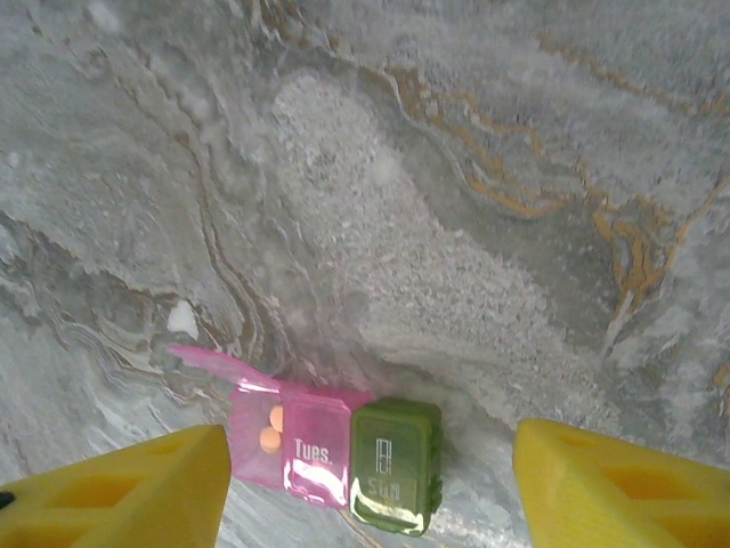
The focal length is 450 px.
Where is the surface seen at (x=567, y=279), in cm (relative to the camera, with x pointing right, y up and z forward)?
(6.7, -0.2, 14.9)

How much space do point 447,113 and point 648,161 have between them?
0.226ft

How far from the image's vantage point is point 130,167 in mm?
240

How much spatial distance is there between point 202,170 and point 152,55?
0.074m

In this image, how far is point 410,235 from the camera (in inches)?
6.80

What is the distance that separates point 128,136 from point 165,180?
0.040m

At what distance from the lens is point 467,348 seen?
0.163 metres

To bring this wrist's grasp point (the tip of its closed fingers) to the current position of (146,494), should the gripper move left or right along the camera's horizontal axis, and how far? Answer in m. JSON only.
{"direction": "left", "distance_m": 0.033}

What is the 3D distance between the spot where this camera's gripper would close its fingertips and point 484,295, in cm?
8.4

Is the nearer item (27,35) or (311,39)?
(311,39)

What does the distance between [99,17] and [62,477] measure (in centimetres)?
27.6

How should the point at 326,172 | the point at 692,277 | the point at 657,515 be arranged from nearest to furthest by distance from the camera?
1. the point at 657,515
2. the point at 692,277
3. the point at 326,172

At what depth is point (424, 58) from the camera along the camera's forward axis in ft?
0.557

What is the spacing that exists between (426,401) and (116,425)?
181 mm

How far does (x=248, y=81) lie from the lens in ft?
0.677

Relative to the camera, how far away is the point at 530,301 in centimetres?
15.4

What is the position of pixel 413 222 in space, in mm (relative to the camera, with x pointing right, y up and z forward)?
(18, 20, 172)

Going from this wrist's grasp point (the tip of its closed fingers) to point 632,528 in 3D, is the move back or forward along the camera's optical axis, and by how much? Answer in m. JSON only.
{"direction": "back", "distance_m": 0.039}

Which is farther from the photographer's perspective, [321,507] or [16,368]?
[16,368]

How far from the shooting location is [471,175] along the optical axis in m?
0.162

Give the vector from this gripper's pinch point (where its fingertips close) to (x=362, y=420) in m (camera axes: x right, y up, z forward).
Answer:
(-0.003, -0.016, 0.063)

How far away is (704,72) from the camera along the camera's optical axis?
0.435 feet

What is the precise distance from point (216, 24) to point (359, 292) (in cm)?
15.0

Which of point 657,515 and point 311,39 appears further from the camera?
point 311,39

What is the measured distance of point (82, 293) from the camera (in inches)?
10.14

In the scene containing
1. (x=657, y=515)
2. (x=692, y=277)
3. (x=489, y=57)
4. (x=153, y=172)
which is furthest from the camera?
(x=153, y=172)

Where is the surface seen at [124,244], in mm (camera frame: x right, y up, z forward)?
(-132, 16, 242)
